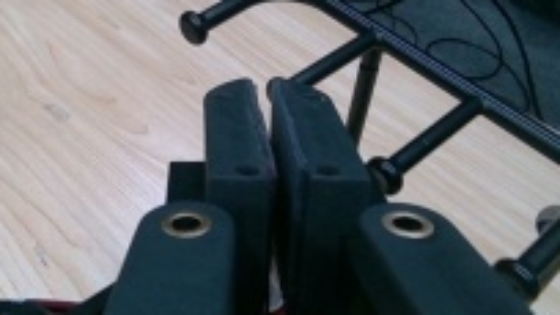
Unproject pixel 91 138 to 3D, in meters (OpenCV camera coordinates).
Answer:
(-0.136, -0.014, 0.421)

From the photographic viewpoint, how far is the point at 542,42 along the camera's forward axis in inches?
64.55

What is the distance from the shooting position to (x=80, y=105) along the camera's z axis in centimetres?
44.1

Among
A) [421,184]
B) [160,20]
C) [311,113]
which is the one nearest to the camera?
[311,113]

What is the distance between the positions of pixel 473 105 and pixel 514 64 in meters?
1.48

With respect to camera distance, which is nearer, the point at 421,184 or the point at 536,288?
the point at 536,288

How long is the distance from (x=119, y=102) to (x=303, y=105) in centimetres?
37.5

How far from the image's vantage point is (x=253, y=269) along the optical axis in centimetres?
8.3

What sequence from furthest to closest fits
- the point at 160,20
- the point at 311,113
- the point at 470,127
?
the point at 160,20
the point at 470,127
the point at 311,113

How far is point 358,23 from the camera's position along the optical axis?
0.23m

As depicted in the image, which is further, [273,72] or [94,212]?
[273,72]

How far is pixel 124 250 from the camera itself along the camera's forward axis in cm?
36.5

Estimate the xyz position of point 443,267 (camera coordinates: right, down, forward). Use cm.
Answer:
(1.7, 1.1, 6.7)

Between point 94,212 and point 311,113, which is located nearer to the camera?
point 311,113

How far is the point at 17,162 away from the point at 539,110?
4.326 ft

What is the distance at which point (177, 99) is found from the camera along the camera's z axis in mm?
457

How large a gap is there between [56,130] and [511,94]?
4.226 ft

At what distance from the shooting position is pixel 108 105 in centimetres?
44.5

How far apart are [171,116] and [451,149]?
20.8 cm

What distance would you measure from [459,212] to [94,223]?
24.0 centimetres

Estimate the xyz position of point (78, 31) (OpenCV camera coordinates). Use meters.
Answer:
(-0.177, -0.110, 0.501)

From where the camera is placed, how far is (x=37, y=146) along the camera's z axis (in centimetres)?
41.1

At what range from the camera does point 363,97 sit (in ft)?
0.81
